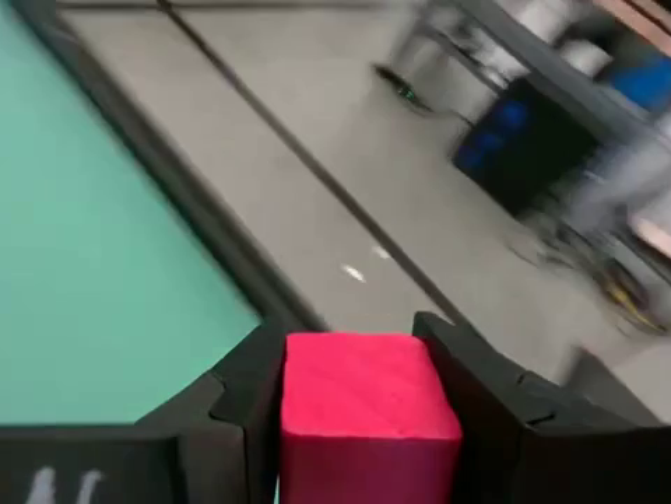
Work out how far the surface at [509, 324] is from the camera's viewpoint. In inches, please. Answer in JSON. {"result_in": 68.2}
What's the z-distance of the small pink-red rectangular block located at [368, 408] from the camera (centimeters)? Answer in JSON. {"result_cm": 7.6}
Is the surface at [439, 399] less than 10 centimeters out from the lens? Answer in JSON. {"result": true}
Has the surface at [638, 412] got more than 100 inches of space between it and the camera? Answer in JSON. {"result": false}
